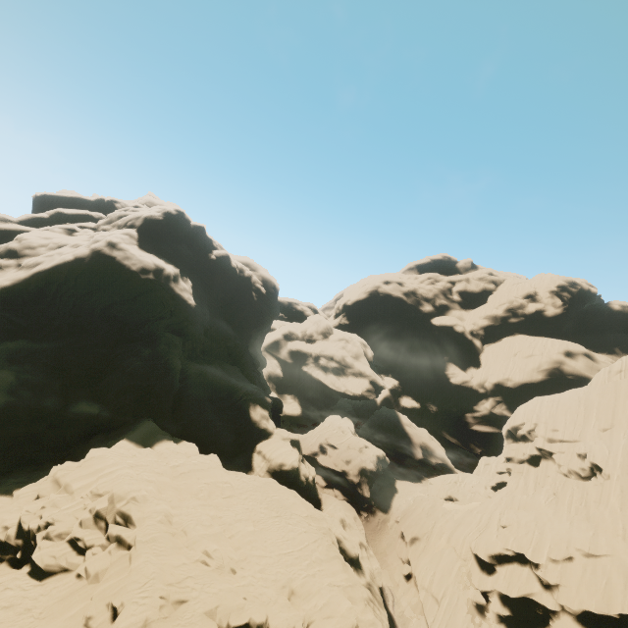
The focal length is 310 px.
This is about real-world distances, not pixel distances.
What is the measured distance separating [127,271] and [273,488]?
30580mm

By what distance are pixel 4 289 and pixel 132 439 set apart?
21385 millimetres

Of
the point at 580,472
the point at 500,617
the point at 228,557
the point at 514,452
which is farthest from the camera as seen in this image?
the point at 514,452

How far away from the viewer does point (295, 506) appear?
31.3m

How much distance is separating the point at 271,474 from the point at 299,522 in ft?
36.4

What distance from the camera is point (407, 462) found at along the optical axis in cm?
7169

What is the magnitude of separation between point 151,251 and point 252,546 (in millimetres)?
38715

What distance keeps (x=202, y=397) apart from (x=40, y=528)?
77.8ft

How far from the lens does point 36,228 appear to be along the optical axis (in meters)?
45.7

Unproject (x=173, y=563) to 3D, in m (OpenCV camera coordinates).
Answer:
(-8.01, 14.20, 17.86)

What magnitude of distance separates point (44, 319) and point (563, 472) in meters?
69.1

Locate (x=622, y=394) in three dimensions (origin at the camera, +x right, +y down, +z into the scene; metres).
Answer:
(45.27, 11.88, 46.06)

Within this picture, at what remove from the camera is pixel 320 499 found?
45.2m

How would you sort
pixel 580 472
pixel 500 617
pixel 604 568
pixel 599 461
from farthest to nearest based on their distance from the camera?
pixel 580 472
pixel 599 461
pixel 500 617
pixel 604 568

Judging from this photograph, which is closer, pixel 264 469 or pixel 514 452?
pixel 264 469

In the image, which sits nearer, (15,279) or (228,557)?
(228,557)

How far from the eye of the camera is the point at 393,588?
38.8 meters

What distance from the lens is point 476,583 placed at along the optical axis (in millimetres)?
35156

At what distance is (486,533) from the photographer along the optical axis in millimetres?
38875

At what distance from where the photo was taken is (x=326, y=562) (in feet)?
82.7

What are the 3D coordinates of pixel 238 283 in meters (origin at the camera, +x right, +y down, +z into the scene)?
(-14.93, -6.15, 62.44)

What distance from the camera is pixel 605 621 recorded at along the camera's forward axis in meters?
26.0

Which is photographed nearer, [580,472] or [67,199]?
[580,472]
